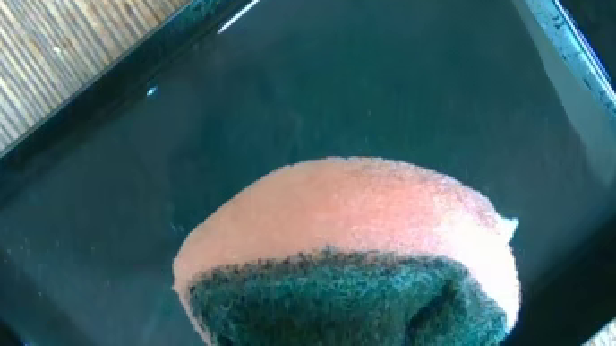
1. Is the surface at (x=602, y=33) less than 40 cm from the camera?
yes
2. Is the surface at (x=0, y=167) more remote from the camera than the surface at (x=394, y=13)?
no
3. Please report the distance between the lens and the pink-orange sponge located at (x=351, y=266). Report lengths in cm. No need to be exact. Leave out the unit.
7
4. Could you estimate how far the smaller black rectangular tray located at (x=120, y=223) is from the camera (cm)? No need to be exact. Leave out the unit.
23
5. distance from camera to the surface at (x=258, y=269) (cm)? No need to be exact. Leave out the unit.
7
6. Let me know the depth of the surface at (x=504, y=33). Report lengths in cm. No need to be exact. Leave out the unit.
24
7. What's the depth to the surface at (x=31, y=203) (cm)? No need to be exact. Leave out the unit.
22
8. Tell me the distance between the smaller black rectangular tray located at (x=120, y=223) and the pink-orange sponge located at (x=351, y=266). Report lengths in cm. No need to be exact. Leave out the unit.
18
